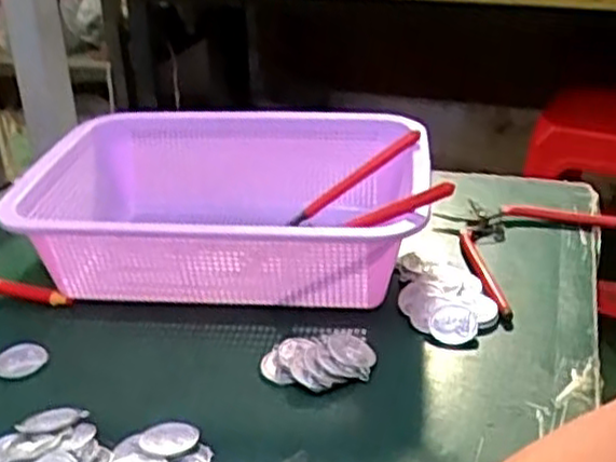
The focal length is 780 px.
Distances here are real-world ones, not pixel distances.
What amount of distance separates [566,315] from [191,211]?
0.30m

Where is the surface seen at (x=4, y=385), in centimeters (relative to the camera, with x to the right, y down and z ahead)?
(-17.2, 8.8, 44.6)

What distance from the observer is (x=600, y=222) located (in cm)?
57.2

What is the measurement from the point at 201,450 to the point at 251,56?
1710 millimetres

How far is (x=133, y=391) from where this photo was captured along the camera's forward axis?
1.450 ft

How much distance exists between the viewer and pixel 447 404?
41.7 centimetres

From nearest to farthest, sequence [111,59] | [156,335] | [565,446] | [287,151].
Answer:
[565,446], [156,335], [287,151], [111,59]

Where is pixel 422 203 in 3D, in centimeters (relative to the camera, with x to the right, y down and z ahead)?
(6.7, -1.6, 45.7)

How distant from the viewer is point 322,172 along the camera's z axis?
0.61 m

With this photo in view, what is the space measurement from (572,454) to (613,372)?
143.0 cm

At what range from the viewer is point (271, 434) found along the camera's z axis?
0.40 meters

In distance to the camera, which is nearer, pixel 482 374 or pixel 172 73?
pixel 482 374

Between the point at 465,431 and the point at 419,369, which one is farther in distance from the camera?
the point at 419,369

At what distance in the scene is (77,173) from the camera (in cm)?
57.3

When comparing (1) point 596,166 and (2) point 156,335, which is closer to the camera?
(2) point 156,335

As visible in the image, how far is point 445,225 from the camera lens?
0.59 metres

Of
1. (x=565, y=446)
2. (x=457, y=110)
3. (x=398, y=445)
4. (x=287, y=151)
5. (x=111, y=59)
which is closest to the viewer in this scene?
(x=565, y=446)

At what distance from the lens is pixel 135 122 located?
23.58 inches

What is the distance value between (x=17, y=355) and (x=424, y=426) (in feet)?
0.79

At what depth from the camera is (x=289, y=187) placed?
621mm

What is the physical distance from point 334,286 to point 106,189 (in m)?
0.22

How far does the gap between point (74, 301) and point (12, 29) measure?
22.7cm

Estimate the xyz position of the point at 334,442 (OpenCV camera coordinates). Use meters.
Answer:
(0.014, 0.107, 0.396)
